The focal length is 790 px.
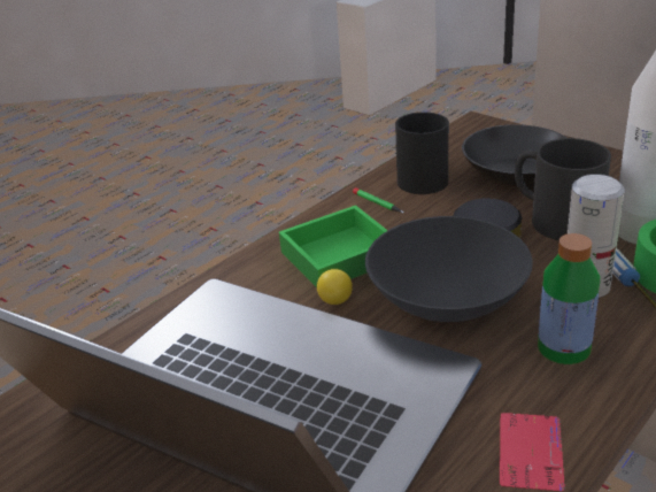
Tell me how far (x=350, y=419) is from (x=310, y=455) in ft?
0.813

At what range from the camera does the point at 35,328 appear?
560mm

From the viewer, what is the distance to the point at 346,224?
102.4 centimetres

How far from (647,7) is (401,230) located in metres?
0.682

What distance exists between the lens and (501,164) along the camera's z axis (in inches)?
45.08

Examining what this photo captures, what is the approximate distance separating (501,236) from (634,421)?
27.4cm

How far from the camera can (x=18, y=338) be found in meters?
0.598

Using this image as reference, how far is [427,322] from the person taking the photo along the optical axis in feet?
2.812

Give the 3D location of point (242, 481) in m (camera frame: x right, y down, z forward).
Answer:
(-0.070, 0.195, 0.659)

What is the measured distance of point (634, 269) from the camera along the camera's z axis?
2.871 feet

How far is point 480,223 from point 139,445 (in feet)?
1.487

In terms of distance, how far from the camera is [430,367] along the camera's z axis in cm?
77.8

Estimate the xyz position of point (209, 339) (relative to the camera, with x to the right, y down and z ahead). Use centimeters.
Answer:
(-12.5, 9.9, 84.3)

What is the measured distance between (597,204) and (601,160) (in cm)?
19.4

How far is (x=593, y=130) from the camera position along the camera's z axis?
1.456 meters

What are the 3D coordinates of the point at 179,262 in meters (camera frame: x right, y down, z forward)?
(-0.474, 0.053, 2.553)

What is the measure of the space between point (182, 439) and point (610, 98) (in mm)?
1080

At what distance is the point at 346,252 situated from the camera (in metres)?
0.982
